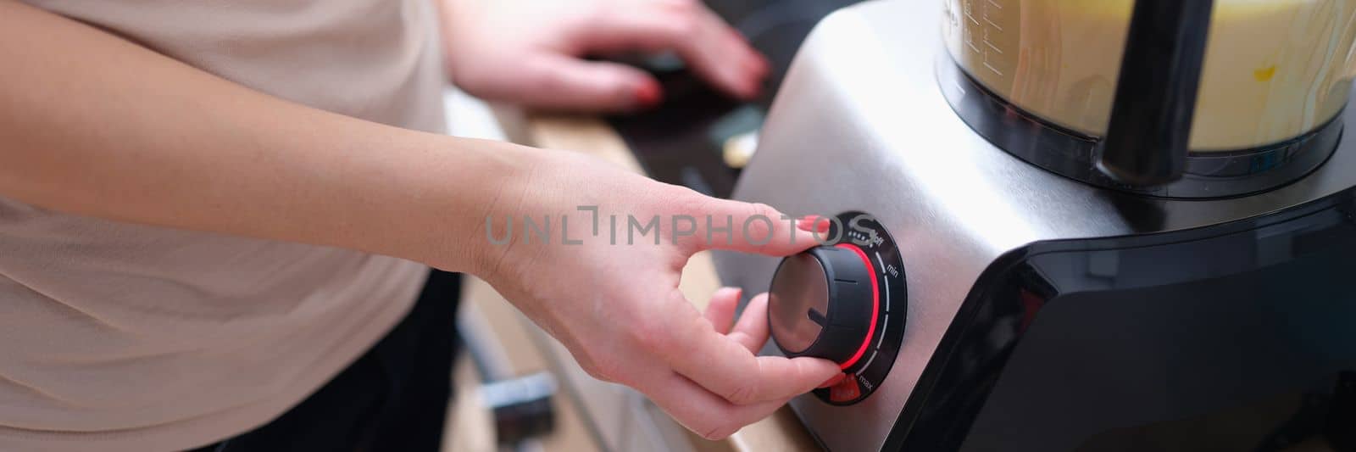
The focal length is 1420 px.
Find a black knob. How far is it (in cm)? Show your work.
Position in the image: (824, 304)
Edge pixels: (807, 354), (844, 244)
Apparent size = sqrt((844 - 807)**2 + (354 - 244)**2) = 116 px
Actual size ~ 4.7 cm
Distance from the camera = focal length * actual size / apparent size = 1420 * 4.7 / 116 = 57.5 cm
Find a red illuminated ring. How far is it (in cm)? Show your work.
Position in the image: (872, 304)
Edge pixels: (856, 363), (865, 251)
Apparent size = sqrt((865 - 856)**2 + (363 - 251)**2) = 112 px
Actual size ~ 4.5 cm
Distance from the camera = focal length * actual size / apparent size = 1420 * 4.5 / 112 = 57.1 cm
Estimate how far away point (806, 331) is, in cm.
57.8
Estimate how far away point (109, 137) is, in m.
0.510
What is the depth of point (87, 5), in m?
0.533
